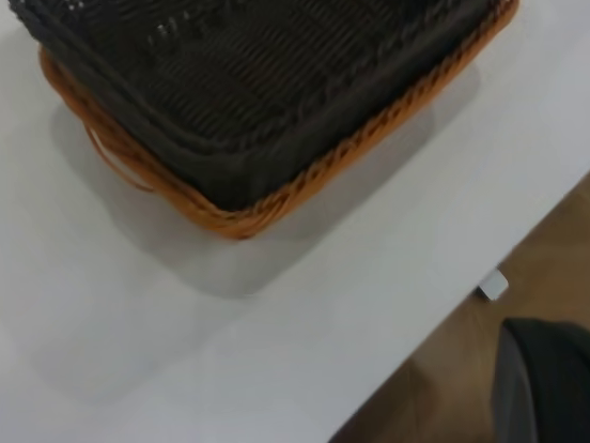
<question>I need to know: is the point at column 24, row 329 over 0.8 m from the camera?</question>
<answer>nope</answer>
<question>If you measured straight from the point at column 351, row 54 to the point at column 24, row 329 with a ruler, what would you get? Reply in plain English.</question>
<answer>They're about 0.319 m apart.</answer>
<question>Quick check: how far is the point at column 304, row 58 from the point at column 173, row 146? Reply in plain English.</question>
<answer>Roughly 0.214 m.</answer>
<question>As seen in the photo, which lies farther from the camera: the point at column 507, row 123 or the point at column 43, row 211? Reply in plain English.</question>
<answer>The more distant is the point at column 507, row 123.</answer>
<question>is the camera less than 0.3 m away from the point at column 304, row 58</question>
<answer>nope</answer>
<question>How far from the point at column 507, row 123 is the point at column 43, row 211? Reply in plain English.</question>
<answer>Looks like 0.379 m.</answer>
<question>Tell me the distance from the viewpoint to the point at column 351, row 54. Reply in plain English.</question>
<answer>It's roughly 0.530 m from the lens.</answer>
